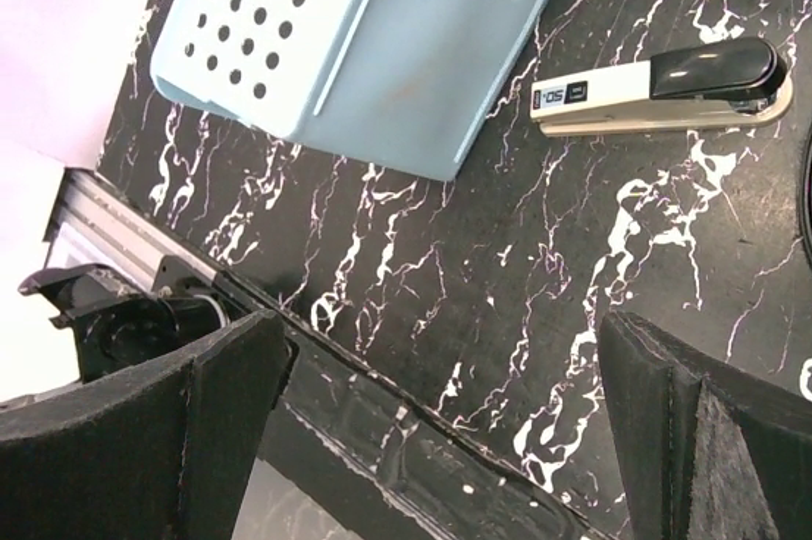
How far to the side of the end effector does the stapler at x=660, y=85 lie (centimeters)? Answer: 11.6cm to the right
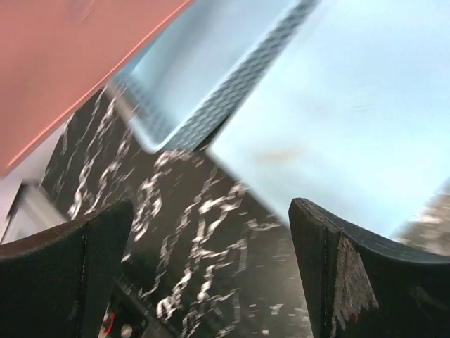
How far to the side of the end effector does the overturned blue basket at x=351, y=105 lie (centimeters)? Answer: 12.3cm to the right
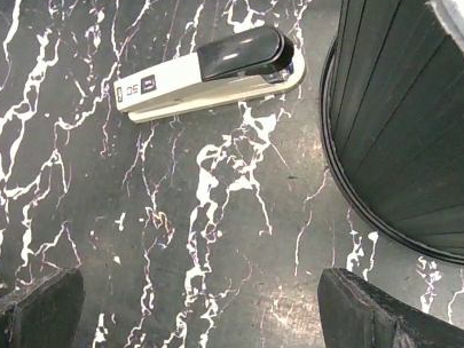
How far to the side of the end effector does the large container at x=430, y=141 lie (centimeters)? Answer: 6.6cm to the right
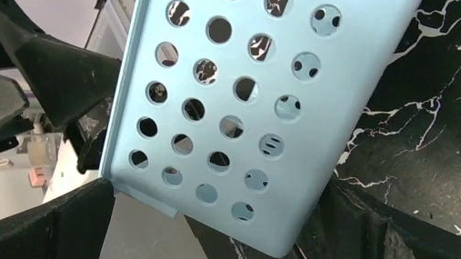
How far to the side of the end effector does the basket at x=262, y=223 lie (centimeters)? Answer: 1.8cm to the right
